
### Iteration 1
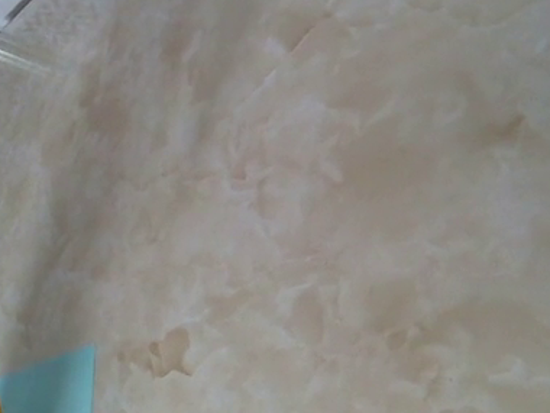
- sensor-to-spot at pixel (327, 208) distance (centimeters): 27
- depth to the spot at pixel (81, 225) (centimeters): 45

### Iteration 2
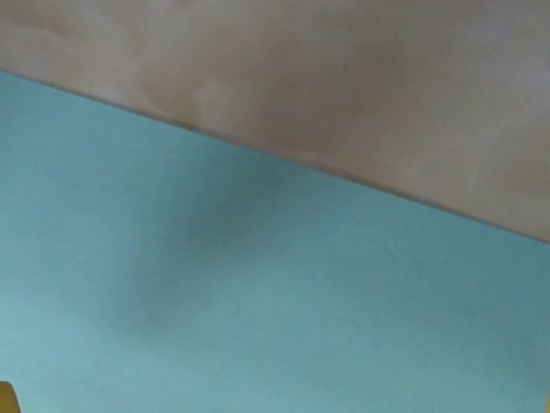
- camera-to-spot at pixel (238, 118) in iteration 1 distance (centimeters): 34

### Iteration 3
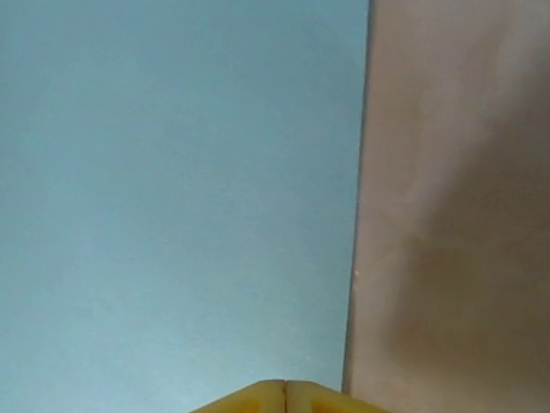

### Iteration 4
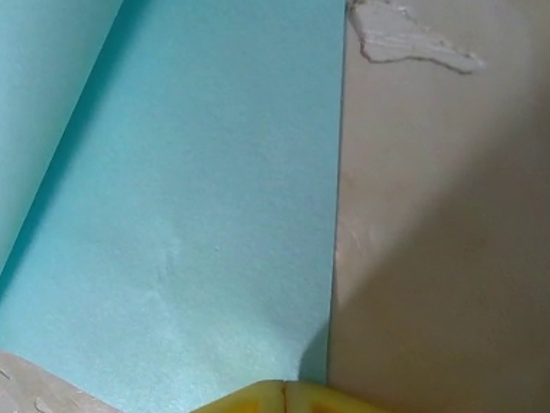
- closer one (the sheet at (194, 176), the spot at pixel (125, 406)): sheet at (194, 176)
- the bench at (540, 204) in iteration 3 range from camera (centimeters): 7

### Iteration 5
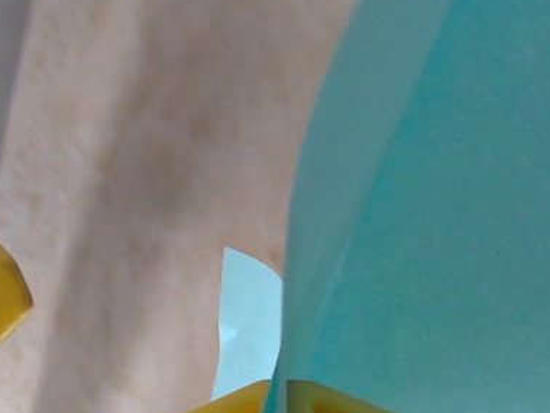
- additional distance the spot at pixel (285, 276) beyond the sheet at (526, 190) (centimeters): 7
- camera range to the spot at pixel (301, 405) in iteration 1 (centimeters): 25
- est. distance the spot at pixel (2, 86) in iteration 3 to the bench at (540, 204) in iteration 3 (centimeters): 12

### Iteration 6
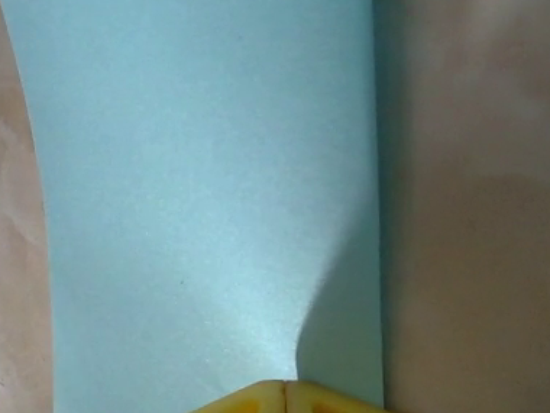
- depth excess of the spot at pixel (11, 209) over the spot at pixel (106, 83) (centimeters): 5
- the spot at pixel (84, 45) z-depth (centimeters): 11
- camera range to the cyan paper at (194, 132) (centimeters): 9
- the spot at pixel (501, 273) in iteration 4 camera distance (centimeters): 7
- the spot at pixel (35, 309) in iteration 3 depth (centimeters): 15
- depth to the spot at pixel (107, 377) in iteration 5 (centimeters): 35
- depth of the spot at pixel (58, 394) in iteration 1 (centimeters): 41
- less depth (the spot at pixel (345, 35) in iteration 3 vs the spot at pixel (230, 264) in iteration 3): spot at pixel (345, 35) in iteration 3
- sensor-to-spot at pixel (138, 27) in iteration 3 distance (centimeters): 10
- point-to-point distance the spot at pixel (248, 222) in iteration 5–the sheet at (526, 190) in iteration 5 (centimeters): 13
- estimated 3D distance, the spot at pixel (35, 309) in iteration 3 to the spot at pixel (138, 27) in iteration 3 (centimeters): 8
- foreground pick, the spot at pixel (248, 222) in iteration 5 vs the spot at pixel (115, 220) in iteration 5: spot at pixel (248, 222) in iteration 5
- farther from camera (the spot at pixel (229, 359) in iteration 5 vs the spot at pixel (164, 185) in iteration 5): spot at pixel (164, 185) in iteration 5
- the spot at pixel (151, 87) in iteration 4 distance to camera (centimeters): 9
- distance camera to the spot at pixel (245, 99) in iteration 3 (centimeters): 9
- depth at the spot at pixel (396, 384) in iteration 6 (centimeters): 8
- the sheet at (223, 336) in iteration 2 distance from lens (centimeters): 11
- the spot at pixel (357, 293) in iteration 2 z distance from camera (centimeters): 10
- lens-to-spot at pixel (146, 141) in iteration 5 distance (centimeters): 35
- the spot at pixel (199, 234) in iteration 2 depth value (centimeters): 11
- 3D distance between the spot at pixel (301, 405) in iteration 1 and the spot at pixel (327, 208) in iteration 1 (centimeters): 9
